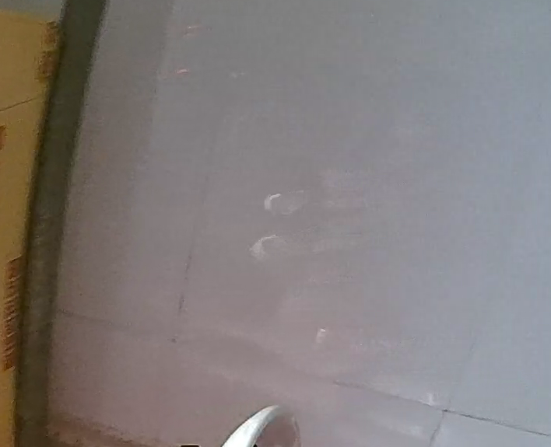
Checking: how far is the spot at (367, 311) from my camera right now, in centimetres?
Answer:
Close to 45.3 cm.
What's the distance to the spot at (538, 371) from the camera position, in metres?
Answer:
That's 0.450 m.
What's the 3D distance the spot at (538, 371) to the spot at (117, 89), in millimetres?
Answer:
Just about 522 mm.
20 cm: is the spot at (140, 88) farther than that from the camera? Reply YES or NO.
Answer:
YES.
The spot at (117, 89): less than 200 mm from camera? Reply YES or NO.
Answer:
NO.
